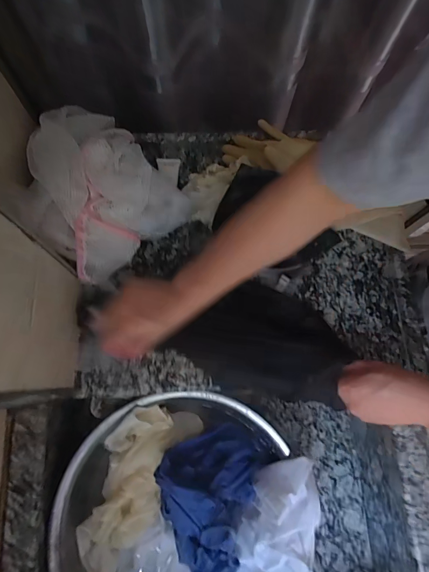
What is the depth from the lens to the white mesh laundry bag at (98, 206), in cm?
49.6
